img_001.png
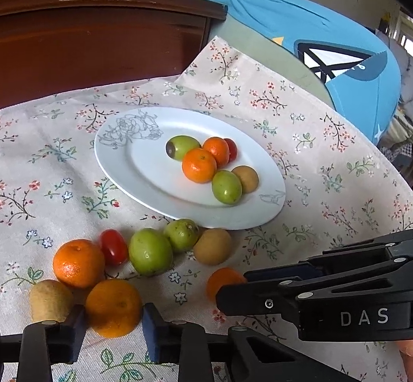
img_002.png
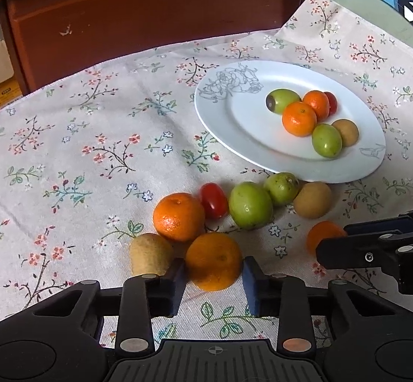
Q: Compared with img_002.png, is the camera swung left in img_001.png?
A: no
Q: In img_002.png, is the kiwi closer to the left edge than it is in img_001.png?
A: no
